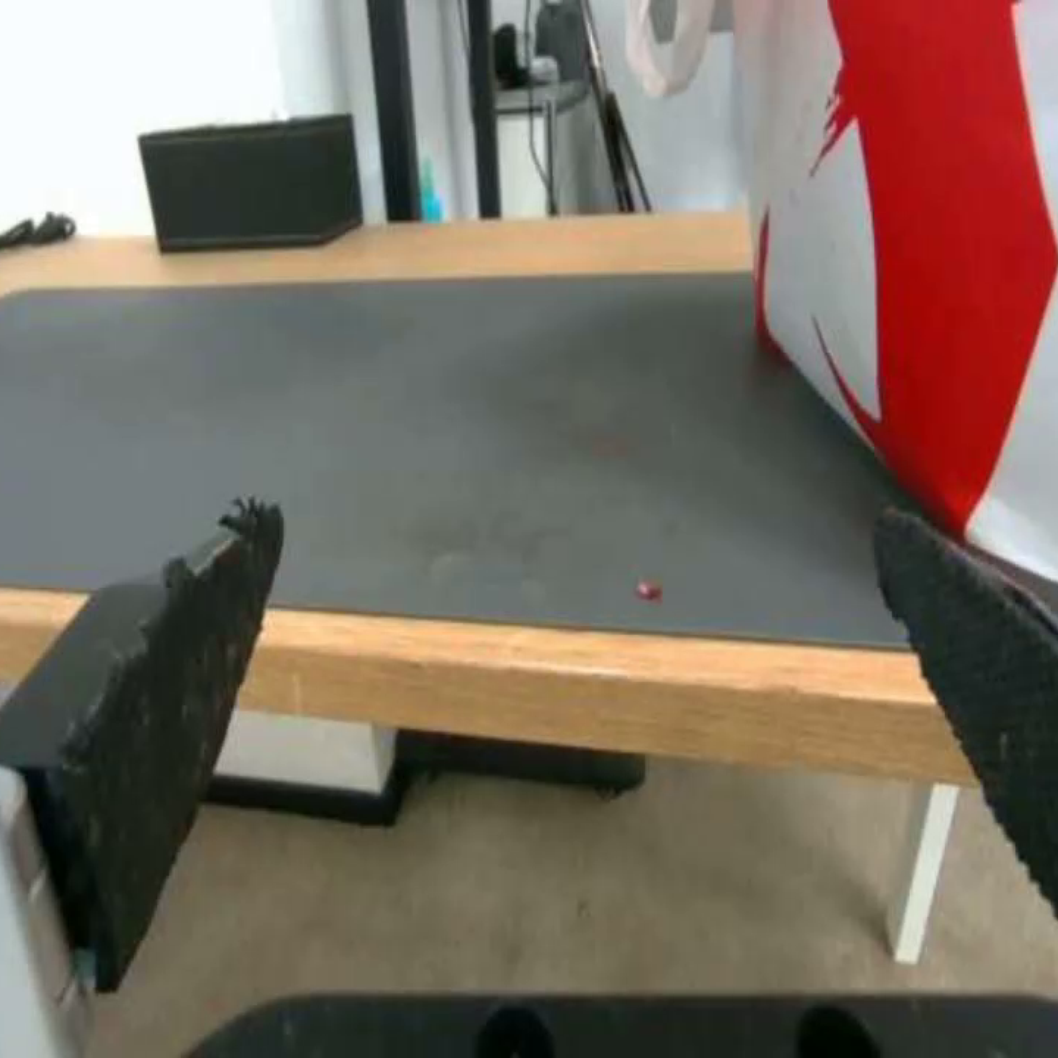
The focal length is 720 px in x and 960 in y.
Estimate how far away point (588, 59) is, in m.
2.67
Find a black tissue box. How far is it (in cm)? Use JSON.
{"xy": [274, 181], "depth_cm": 76.6}
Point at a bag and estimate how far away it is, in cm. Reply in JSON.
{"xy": [989, 178], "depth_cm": 19.3}
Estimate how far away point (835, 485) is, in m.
0.31
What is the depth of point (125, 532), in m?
0.32
